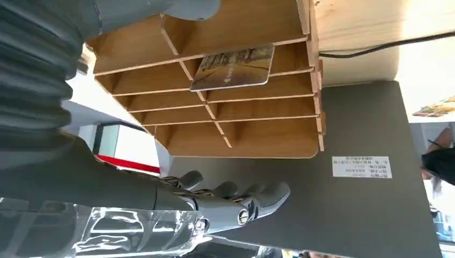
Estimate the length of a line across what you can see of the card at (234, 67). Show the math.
Actual span ≈ 5.6 cm
Endpoints: (195, 72), (271, 64)
Span in pixels = sqrt((271 - 195)^2 + (72 - 64)^2) = 76 px
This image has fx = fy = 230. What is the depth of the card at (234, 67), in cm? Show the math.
Distance from the camera = focal length * actual span / span in pixels = 230 * 5.6 / 76 = 16.9 cm
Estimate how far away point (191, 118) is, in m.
0.260
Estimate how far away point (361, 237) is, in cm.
25.6
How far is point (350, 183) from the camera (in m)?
0.291
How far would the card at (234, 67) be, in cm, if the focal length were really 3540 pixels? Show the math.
Distance from the camera = focal length * actual span / span in pixels = 3540 * 5.6 / 76 = 260.8 cm
